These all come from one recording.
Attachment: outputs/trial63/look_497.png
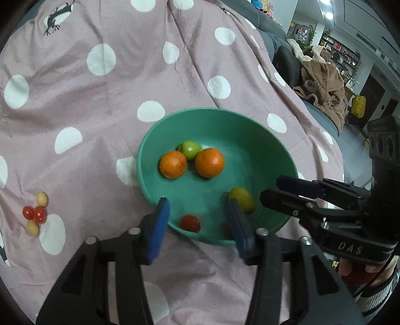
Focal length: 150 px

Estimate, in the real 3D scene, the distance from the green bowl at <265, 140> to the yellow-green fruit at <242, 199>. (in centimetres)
The green bowl at <265, 140> and the yellow-green fruit at <242, 199> are 10.8cm apart.
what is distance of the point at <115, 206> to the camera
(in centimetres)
The scene depth at the point at <115, 206> is 18.0cm.
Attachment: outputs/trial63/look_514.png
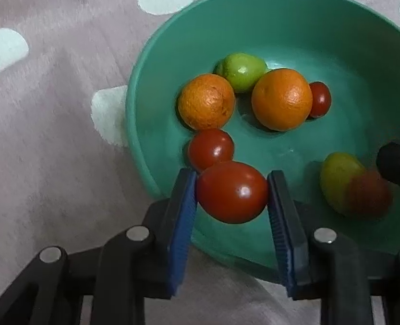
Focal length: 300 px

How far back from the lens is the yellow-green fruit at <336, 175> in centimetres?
The yellow-green fruit at <336, 175> appears at a camera distance of 17.4cm.
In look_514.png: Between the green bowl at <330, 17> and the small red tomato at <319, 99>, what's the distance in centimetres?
From the green bowl at <330, 17> to the small red tomato at <319, 99> it is 6.9cm.
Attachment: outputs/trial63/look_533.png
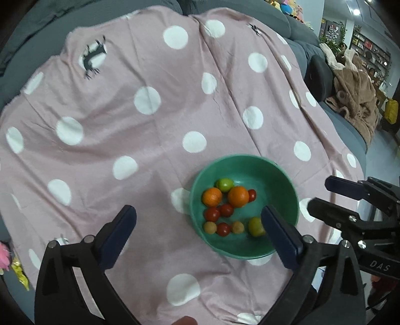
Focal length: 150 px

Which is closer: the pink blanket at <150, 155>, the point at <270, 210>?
In the comparison between the pink blanket at <150, 155> and the point at <270, 210>, the closer to the camera is the point at <270, 210>.
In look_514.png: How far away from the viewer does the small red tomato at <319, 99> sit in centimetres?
In camera coordinates, the small red tomato at <319, 99> has a depth of 21.0cm.
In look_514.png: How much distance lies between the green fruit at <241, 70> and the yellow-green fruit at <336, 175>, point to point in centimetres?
The 3D distance between the green fruit at <241, 70> and the yellow-green fruit at <336, 175> comes to 10.4cm.
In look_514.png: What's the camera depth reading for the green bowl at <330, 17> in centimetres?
The green bowl at <330, 17> sits 19.8cm from the camera.
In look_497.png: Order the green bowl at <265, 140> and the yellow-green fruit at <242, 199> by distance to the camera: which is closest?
Between the green bowl at <265, 140> and the yellow-green fruit at <242, 199>, the one more in the foreground is the yellow-green fruit.
